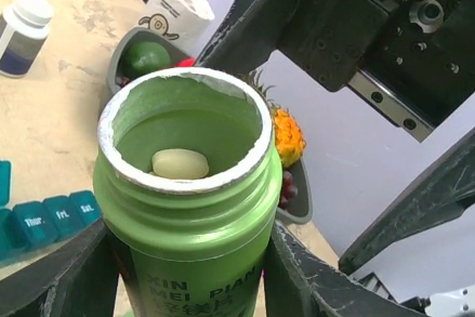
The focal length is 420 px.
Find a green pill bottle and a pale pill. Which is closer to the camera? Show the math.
Green pill bottle: at (189, 242), depth ≈ 9.6 cm
Pale pill: at (172, 163), depth ≈ 12.2 cm
Depths: 9.6 < 12.2
Closer: green pill bottle
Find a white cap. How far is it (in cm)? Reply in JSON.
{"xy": [30, 7], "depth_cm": 44.0}
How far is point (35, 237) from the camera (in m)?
0.347
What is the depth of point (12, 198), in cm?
38.3
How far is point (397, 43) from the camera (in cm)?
19.4
